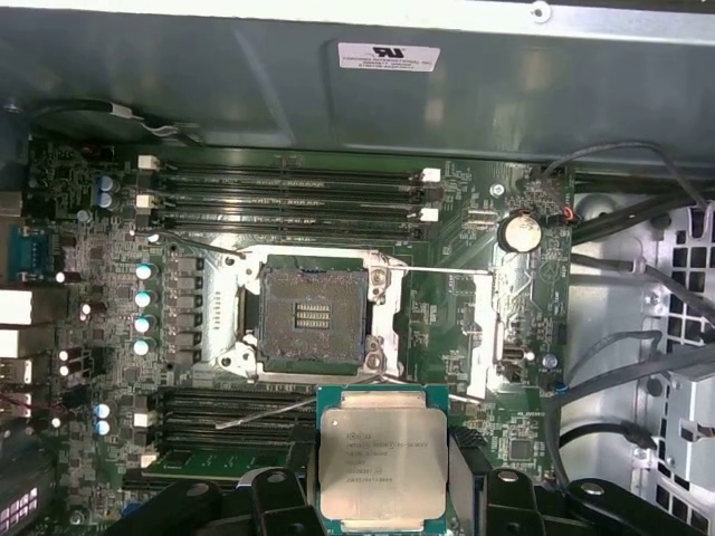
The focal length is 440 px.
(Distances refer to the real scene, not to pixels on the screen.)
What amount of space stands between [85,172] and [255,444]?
0.180 meters

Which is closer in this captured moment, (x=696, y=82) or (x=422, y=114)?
(x=696, y=82)

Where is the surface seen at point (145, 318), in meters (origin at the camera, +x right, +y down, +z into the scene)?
(-0.115, 0.025, 0.240)

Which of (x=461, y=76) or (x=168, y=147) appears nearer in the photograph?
(x=461, y=76)

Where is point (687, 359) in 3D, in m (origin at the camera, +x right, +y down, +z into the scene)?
(0.135, 0.035, 0.179)

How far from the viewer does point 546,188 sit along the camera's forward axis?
242 mm

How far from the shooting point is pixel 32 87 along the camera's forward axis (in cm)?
17.3

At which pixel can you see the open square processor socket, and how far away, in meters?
[311, 317], 0.246 meters

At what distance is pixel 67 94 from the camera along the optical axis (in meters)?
0.181

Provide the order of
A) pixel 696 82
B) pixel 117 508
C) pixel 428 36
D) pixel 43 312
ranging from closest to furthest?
pixel 428 36 → pixel 696 82 → pixel 43 312 → pixel 117 508

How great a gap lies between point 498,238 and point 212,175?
163 mm

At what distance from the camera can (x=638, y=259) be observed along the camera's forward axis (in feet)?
0.859

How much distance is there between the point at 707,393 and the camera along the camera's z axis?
0.168 metres

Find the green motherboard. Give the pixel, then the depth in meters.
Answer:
(470, 222), 0.248 meters

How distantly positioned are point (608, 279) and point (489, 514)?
21.8cm

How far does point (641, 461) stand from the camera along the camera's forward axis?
0.265m

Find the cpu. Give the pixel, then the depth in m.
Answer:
(382, 458), 0.144 m

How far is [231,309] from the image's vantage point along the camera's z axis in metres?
0.247

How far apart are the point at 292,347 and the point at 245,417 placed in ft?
0.155

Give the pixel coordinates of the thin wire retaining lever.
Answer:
(439, 269)

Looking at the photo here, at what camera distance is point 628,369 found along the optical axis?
0.631 feet
